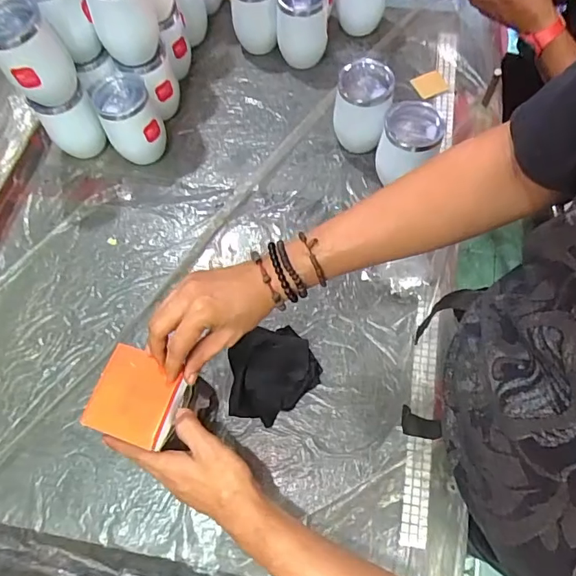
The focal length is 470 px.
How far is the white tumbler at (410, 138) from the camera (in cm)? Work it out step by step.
Endpoints: (404, 100), (404, 175)
True span ≈ 10.6 cm
Span in pixels = 175 - 100 = 75 px
Depth = focal length * true span / span in pixels = 470 * 10.6 / 75 = 66.4 cm
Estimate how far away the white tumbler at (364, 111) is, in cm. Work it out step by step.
Endpoints: (369, 57), (354, 154)
True span ≈ 14.6 cm
Span in pixels = sqrt((369 - 354)^2 + (154 - 57)^2) = 98 px
Depth = focal length * true span / span in pixels = 470 * 14.6 / 98 = 70.0 cm
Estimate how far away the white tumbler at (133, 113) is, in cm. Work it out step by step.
Endpoints: (107, 76), (152, 163)
True span ≈ 15.0 cm
Span in pixels = sqrt((152 - 107)^2 + (163 - 76)^2) = 98 px
Depth = focal length * true span / span in pixels = 470 * 15.0 / 98 = 71.9 cm
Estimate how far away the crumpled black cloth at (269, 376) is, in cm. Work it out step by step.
Endpoints: (267, 328), (267, 427)
True span ≈ 12.3 cm
Span in pixels = 427 - 328 = 99 px
Depth = focal length * true span / span in pixels = 470 * 12.3 / 99 = 58.4 cm
